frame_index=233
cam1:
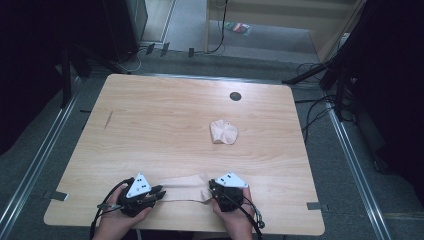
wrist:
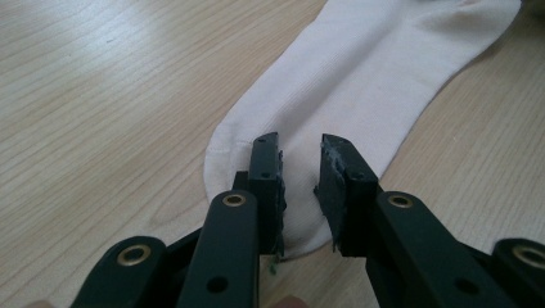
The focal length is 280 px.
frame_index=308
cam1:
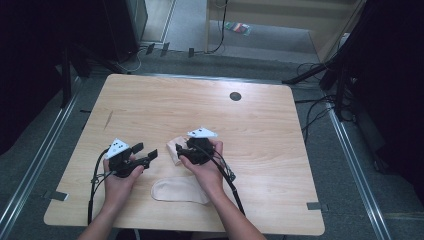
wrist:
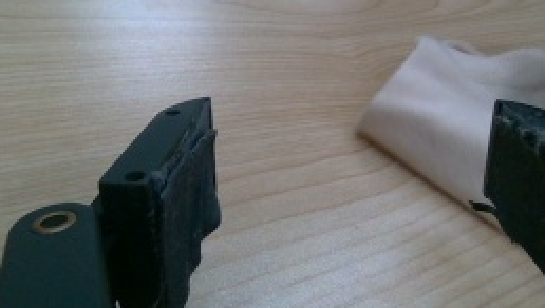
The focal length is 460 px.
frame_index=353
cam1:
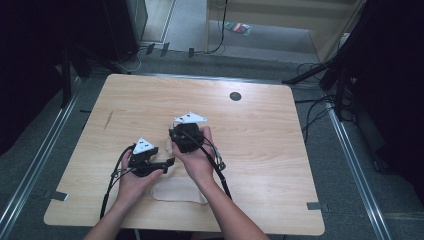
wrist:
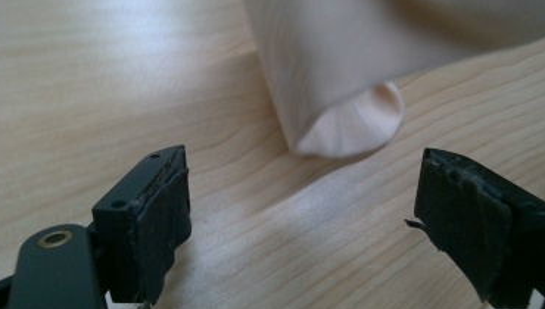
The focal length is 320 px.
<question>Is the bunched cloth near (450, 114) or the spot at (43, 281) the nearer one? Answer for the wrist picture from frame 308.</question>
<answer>The spot at (43, 281).</answer>
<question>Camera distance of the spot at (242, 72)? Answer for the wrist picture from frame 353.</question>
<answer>Roughly 15.7 centimeters.</answer>
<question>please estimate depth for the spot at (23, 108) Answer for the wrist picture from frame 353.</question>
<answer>Roughly 12.1 centimeters.</answer>
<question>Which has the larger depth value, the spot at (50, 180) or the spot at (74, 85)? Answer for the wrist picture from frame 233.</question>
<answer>The spot at (74, 85).</answer>
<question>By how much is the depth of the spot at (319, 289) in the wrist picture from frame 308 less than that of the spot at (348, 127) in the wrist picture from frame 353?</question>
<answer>2.2 centimeters.</answer>
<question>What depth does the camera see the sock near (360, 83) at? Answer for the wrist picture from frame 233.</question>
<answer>Roughly 12.8 centimeters.</answer>
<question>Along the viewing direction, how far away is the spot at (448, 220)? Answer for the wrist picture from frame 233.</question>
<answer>Roughly 10.8 centimeters.</answer>
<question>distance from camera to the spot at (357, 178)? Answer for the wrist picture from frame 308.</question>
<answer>Roughly 15.8 centimeters.</answer>
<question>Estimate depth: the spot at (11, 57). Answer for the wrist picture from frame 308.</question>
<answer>Roughly 16.0 centimeters.</answer>
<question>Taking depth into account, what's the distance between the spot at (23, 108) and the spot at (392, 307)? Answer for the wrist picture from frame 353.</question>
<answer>Roughly 15.3 centimeters.</answer>
